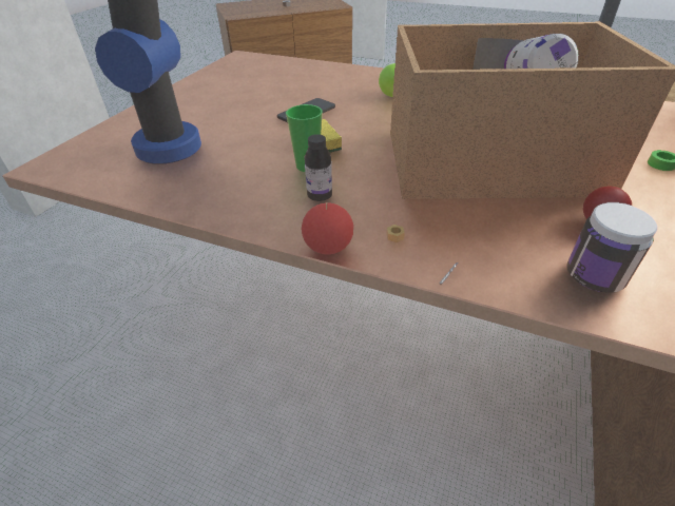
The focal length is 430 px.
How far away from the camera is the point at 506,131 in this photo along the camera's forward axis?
68.5 cm

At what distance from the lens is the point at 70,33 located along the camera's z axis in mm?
1802

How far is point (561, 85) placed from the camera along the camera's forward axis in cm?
63.7

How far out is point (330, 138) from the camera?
2.912 ft

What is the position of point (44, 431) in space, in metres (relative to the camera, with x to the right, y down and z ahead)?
(-0.771, 0.471, 1.138)

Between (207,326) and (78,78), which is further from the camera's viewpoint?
(78,78)

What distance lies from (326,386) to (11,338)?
1020 millimetres

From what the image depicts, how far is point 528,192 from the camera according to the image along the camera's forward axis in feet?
2.492

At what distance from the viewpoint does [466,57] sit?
33.44 inches

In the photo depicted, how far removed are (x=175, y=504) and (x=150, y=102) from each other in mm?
887

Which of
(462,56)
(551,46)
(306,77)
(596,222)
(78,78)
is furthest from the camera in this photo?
(78,78)

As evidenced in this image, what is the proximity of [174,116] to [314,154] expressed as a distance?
343mm

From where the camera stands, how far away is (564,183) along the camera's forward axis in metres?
0.747

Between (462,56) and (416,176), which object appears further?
(462,56)

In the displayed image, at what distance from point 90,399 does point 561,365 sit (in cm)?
134.9

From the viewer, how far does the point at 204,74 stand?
127.4 centimetres

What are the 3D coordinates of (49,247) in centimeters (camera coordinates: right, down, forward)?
(-114.0, -2.3, 170.9)

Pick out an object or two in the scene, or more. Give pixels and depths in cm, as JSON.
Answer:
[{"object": "bottle", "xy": [317, 169], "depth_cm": 72.8}, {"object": "cup", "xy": [303, 129], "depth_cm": 77.9}, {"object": "jar", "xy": [611, 247], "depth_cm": 54.3}]
